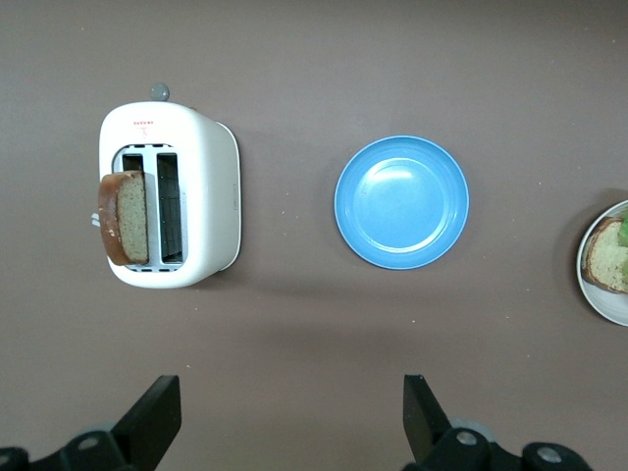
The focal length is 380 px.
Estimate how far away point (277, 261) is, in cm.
60.5
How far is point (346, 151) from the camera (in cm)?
58.1
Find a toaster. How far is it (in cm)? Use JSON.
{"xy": [186, 154], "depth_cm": 43.6}
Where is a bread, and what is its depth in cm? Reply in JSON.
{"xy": [121, 191], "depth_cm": 39.6}
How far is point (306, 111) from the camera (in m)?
0.577
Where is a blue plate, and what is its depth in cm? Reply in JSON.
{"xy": [402, 191], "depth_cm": 57.4}
